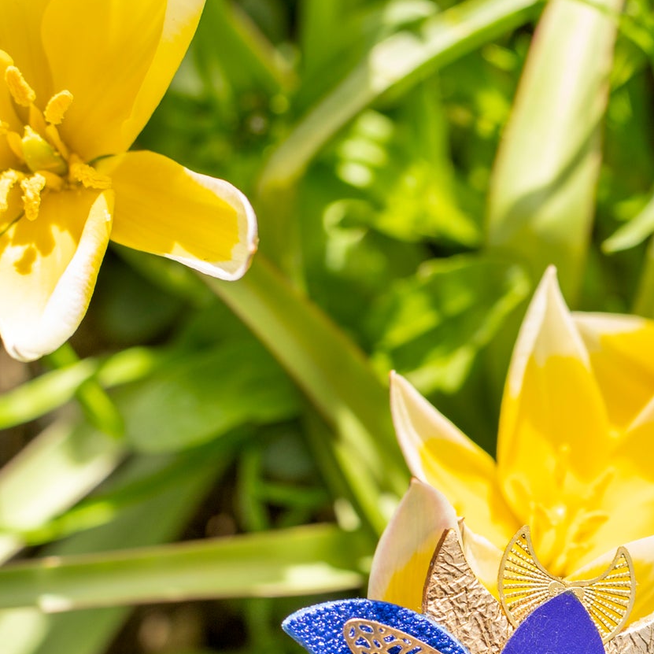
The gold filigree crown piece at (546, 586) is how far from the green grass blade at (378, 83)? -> 8.1 cm
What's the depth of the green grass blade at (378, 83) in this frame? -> 20.6 cm
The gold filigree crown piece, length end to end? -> 1.5 cm
